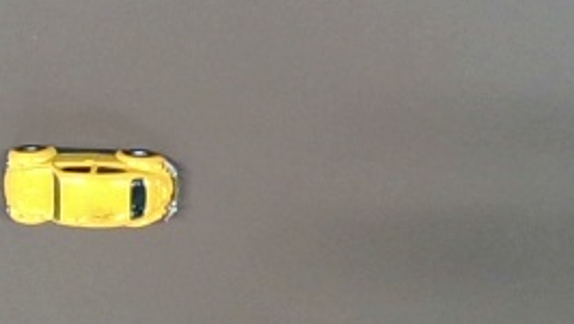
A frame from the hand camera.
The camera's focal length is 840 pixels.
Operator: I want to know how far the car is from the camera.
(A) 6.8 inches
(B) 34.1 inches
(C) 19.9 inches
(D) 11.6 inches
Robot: C
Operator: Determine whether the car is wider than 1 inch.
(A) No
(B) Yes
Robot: B
